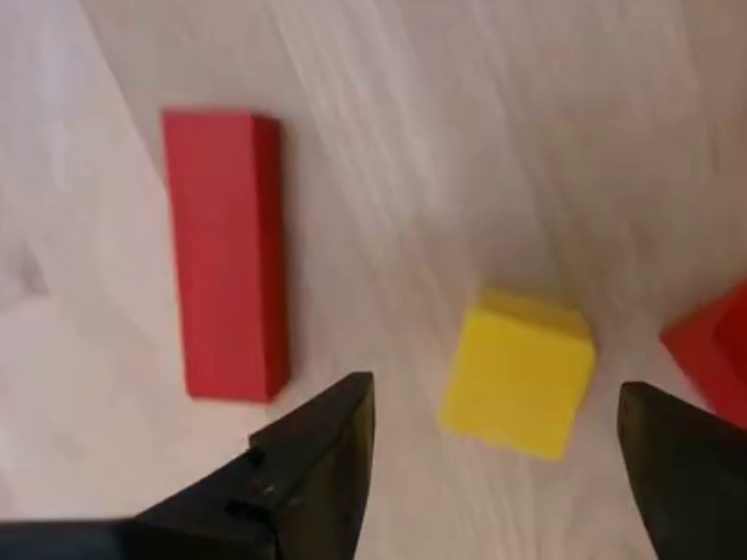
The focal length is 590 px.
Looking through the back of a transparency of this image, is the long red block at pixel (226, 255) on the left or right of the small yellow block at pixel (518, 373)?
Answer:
right
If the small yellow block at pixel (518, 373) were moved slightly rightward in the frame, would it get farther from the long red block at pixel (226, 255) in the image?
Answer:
yes
